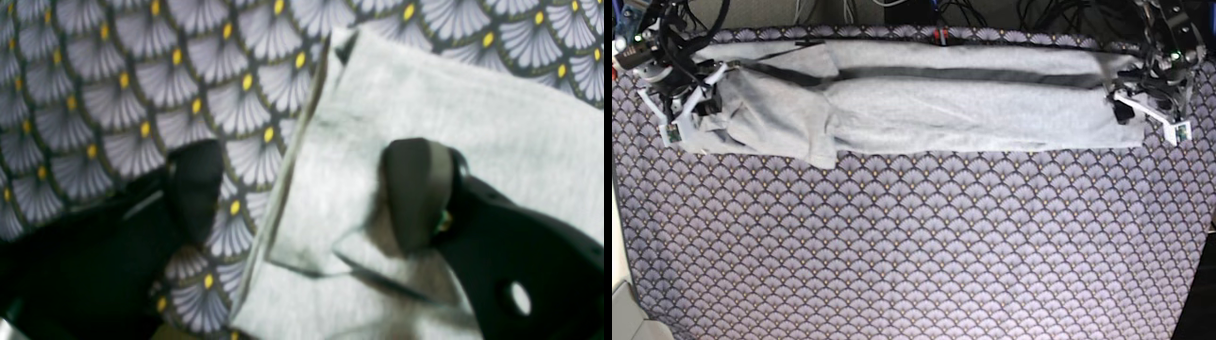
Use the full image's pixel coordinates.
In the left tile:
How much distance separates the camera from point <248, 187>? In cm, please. 12.3 centimeters
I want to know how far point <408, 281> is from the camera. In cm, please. 11.1 centimeters
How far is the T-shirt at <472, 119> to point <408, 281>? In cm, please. 7.9 centimeters
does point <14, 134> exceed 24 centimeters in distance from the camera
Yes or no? no
